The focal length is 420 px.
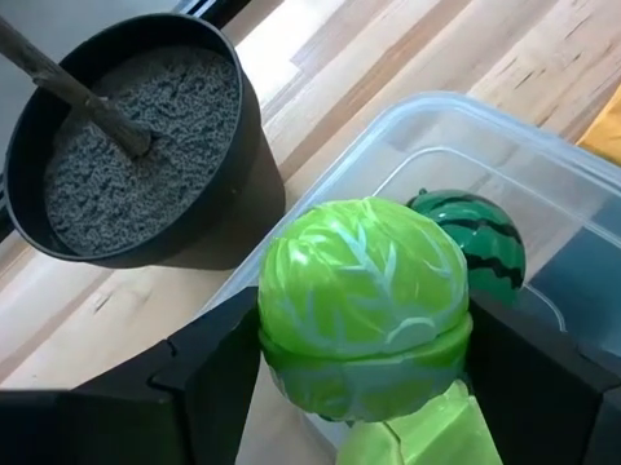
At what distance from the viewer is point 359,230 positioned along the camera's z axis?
0.079 metres

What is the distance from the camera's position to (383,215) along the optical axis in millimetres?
83

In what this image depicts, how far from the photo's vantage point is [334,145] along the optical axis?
0.248 m

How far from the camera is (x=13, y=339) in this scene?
28.1 cm

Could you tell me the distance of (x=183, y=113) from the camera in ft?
0.630

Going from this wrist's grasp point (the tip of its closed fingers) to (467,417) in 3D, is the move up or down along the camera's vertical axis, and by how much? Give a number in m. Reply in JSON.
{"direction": "down", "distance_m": 0.034}

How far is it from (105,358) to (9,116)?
1.755m

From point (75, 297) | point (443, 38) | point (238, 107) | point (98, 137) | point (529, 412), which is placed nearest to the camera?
point (529, 412)

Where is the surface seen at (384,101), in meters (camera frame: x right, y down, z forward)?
(0.044, -0.077, 0.245)

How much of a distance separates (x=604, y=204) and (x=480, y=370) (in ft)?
0.265

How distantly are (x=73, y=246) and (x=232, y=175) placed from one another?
8.3cm

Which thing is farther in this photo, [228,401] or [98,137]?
[98,137]

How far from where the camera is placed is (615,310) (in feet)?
0.550

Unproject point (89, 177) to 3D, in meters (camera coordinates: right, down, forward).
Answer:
(-0.103, -0.026, 0.199)

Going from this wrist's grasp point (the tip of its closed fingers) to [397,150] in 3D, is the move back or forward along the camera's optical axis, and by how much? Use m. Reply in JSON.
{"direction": "forward", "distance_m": 0.060}

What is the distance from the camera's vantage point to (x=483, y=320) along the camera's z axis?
0.290ft

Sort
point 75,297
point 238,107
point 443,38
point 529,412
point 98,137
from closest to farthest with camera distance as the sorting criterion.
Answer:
point 529,412 → point 238,107 → point 98,137 → point 443,38 → point 75,297

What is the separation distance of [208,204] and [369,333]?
10.4 centimetres

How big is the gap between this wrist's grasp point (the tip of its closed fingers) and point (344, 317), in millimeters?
35

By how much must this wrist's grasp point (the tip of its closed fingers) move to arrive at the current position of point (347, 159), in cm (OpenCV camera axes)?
(-0.1, -4.8, 5.0)

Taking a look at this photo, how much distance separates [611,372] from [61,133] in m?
0.238

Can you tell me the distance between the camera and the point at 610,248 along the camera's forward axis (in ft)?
0.477

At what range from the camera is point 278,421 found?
208 millimetres

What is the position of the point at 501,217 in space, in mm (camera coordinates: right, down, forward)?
(75, -6, 161)

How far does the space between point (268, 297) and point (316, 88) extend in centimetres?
20.9

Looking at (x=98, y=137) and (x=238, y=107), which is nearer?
(x=238, y=107)

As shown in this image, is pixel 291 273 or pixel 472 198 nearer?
pixel 291 273
